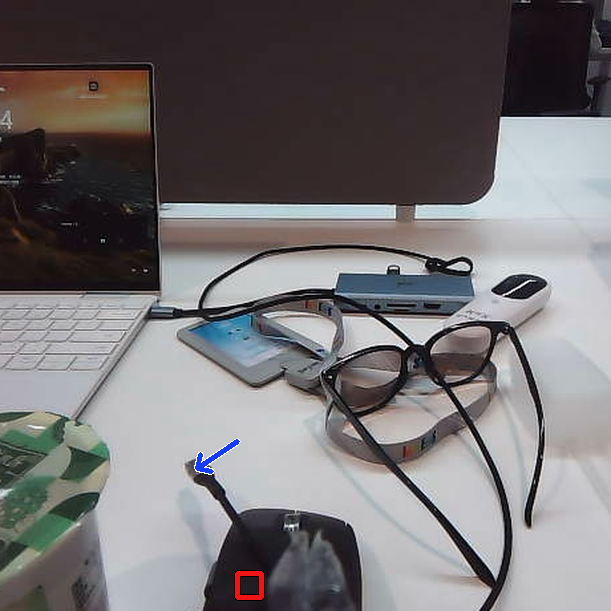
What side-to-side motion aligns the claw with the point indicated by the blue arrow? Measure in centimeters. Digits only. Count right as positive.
-7.2

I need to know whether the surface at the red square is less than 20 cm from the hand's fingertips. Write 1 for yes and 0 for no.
1

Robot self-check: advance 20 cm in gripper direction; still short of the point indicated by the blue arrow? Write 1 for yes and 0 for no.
0

